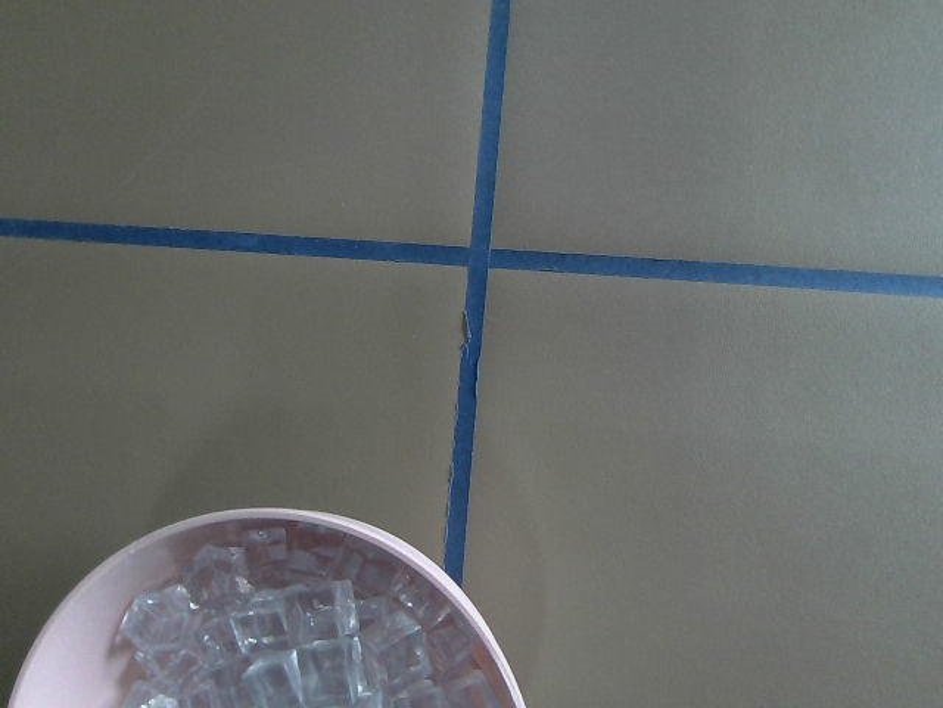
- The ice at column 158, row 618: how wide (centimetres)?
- 2.9 cm
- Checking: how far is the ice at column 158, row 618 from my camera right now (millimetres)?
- 292 mm
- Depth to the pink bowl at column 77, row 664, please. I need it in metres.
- 0.277 m
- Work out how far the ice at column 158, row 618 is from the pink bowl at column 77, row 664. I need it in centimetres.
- 3.3 cm
